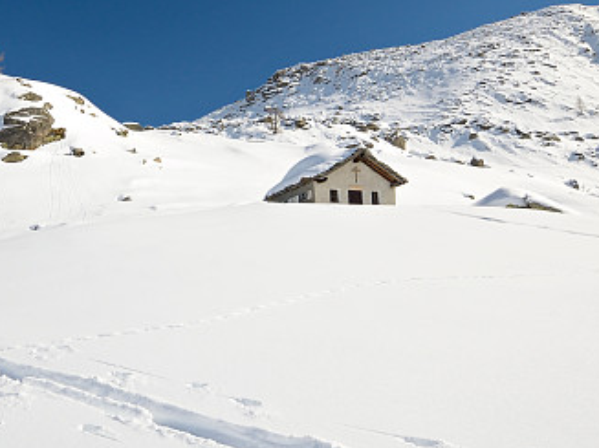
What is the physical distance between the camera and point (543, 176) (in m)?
49.0

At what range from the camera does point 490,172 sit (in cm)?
4768

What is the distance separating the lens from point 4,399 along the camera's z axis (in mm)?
4966

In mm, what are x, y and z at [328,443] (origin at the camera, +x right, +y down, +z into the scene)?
(178, 1766, 4268)

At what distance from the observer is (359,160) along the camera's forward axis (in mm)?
31228

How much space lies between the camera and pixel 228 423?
15.1 feet

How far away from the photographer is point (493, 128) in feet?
204

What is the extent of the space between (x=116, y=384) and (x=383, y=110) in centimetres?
7322

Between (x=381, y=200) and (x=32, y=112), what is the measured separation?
82.3 ft

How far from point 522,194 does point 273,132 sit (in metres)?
34.6

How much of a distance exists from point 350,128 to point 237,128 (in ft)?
51.0

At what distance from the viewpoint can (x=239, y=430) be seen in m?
4.49

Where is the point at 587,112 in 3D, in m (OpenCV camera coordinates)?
(31.60, -12.88, 66.94)

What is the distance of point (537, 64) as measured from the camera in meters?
83.7

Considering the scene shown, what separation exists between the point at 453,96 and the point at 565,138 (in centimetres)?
2129

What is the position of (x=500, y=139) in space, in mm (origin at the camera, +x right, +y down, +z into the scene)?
(19900, -8825, 58930)

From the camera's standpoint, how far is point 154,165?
34858 mm
